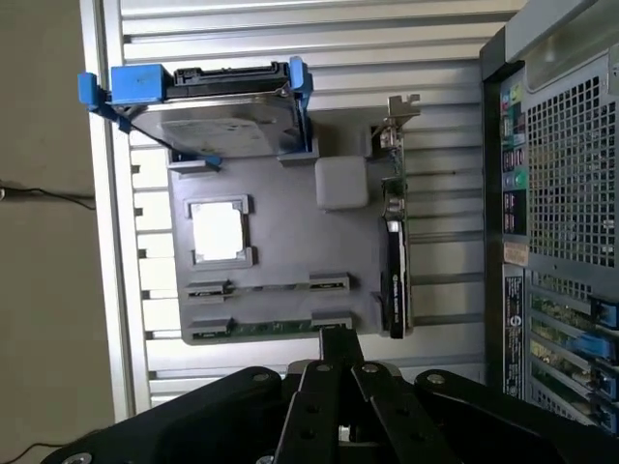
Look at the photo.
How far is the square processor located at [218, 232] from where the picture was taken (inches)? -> approx. 13 in
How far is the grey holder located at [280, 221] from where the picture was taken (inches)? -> approx. 14 in
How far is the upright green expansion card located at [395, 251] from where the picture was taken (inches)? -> approx. 11 in
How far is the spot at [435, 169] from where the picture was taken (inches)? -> approx. 14 in
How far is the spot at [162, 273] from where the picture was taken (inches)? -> approx. 14 in
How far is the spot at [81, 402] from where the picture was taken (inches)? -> approx. 48 in
